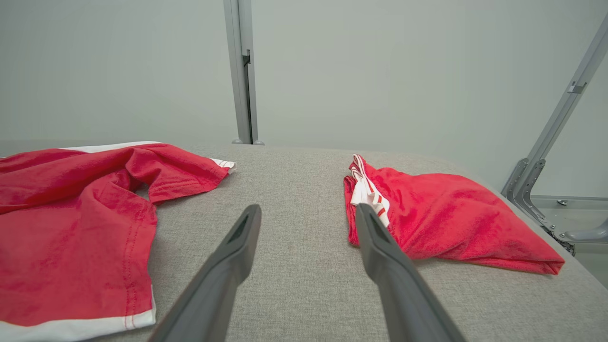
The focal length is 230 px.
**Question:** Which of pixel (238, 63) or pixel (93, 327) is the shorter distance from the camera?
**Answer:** Pixel (93, 327)

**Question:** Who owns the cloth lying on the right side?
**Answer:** I can't tell who owns it from the photo.

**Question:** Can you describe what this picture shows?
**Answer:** Two pieces of red fabric with white parts lie on a grey surface, with a pale wall and metal posts behind them and two dark gripper fingers in front.

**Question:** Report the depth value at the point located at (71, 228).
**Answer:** 205 mm

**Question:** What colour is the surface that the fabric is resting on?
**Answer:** Grey

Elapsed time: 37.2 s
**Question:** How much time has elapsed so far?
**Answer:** 37.2 seconds have elapsed.

